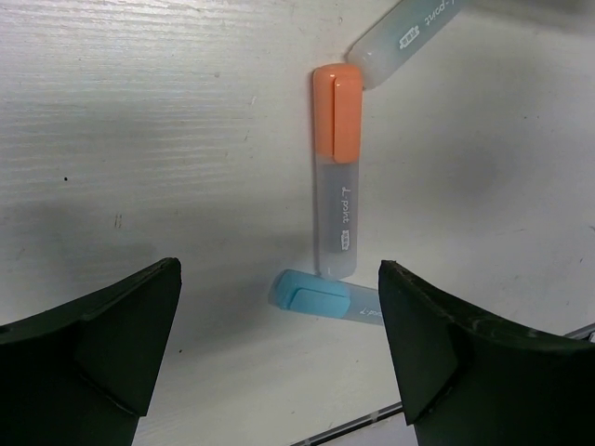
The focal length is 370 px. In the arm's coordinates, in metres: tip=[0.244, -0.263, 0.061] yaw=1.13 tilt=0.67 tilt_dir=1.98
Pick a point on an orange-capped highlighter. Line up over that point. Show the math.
Orange-capped highlighter: at (339, 81)
Going straight down, the gripper lands at: (238, 226)
Error right in the image: about 0.045 m
Error up in the image: about 0.070 m
Image right, in the arm's axes = (cos(yaw), sin(yaw)) = (cos(1.13), sin(1.13)) = (0.427, 0.904)
Image up, in the arm's axes = (-sin(yaw), cos(yaw)) = (-0.904, 0.427)
Move = error right * image right + error up * image up = 0.045 * (0.427, 0.904) + 0.070 * (-0.904, 0.427) = (-0.044, 0.071) m
New position = tip + move = (0.244, -0.263) + (-0.044, 0.071) = (0.200, -0.192) m
Distance to move = sqrt((-0.044)^2 + 0.071^2) = 0.084 m
Lined up before the move (within 0.02 m)? 0.084 >= 0.02, so no
